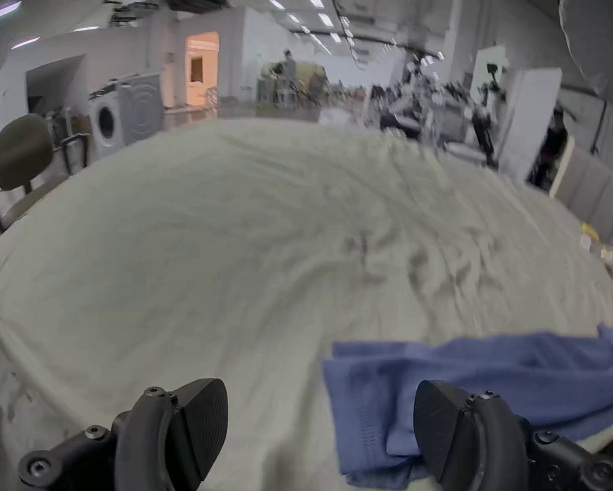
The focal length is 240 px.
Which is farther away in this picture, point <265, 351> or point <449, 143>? Between point <265, 351> and point <449, 143>, the greater distance from the camera belongs to point <449, 143>.
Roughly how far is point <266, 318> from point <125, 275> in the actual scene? A string stretched from point <266, 318> to point <125, 275> would measure 6.7 inches.
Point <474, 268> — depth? Point <474, 268> appears at a camera distance of 10.3 inches.
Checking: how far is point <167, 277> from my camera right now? Seen from the camera, point <167, 277> lies at a depth of 8.7 inches.
